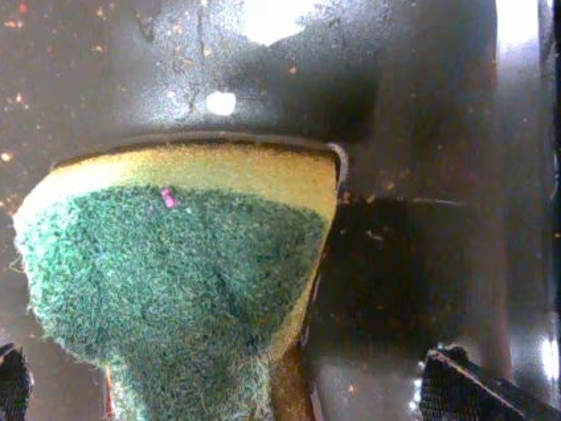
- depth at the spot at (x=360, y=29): 8 centimeters
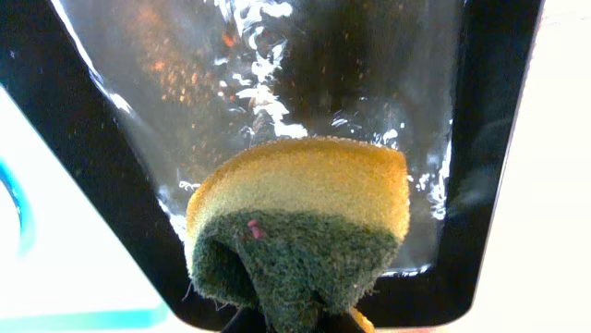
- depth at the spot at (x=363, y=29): 13 centimeters
